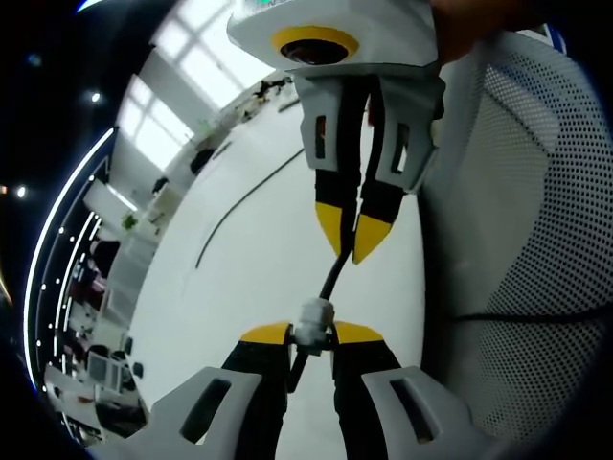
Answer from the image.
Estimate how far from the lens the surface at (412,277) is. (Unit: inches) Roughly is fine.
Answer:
Somewhere near 8 in.
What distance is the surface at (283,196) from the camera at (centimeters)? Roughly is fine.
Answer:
Its depth is about 44 cm.
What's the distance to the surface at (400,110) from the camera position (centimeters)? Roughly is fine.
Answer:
Looks like 8 cm.
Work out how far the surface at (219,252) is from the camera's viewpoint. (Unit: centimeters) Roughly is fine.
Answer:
Depth: 46 cm.
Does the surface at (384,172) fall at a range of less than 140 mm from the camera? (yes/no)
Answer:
Yes
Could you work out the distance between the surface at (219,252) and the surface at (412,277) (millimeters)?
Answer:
approx 422 mm
